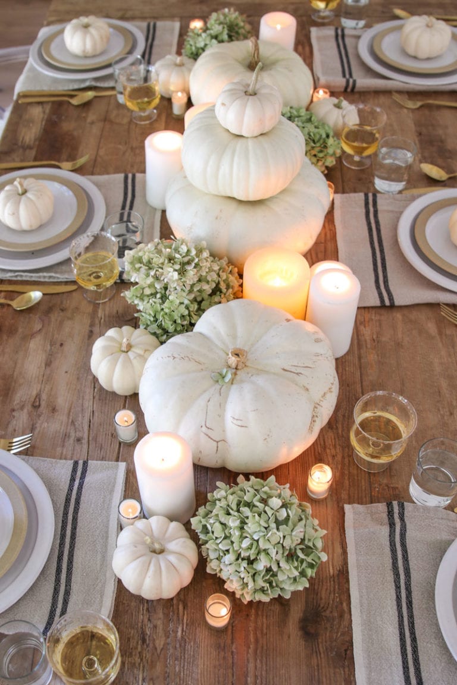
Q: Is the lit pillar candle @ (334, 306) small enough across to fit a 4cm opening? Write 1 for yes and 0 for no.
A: 0
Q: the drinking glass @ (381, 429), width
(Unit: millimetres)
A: 76mm, roughly.
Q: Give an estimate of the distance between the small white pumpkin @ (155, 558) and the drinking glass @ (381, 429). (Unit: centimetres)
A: I'd say 35.5cm.
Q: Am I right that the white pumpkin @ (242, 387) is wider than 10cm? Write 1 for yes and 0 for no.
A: 1
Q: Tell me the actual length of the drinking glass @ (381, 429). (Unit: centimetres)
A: Approximately 10.7cm.
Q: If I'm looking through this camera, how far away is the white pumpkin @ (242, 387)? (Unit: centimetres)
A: Roughly 128.5cm.
